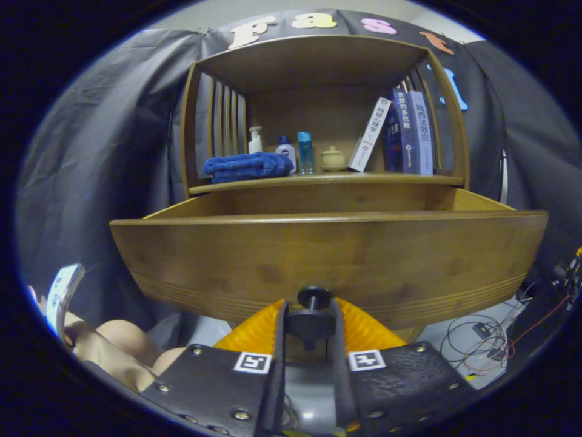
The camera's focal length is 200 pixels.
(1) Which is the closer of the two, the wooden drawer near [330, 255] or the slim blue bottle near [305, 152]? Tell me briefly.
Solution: The wooden drawer, I think.
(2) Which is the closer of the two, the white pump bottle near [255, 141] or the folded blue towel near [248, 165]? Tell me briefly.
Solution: The folded blue towel, I think.
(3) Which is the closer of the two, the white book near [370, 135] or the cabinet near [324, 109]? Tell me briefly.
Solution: The white book, I think.
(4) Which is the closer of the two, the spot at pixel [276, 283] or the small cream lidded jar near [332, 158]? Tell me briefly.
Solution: The spot at pixel [276, 283], I think.
